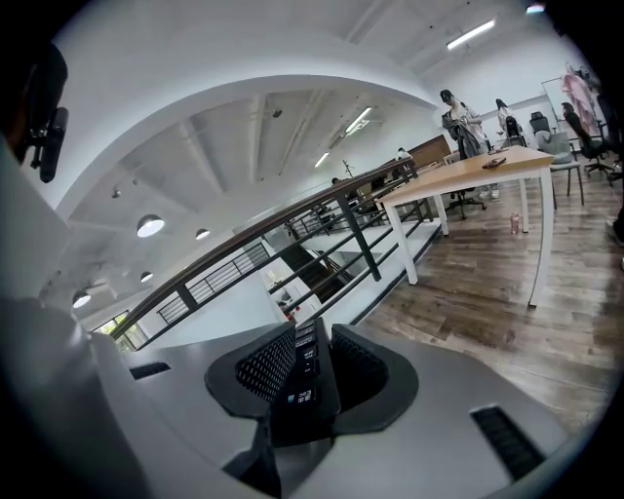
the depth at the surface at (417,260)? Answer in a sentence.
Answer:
The depth is 1.27 m.
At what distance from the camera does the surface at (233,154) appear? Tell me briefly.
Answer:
Roughly 3.56 m.
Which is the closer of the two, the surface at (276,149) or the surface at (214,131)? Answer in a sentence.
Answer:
The surface at (214,131) is nearer.
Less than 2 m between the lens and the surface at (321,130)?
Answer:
No.
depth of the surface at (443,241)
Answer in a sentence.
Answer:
Its depth is about 1.28 m.
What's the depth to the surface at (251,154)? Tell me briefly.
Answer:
Somewhere near 3.93 m.
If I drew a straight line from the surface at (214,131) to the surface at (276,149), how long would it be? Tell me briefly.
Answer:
Around 2.33 m, point to point.
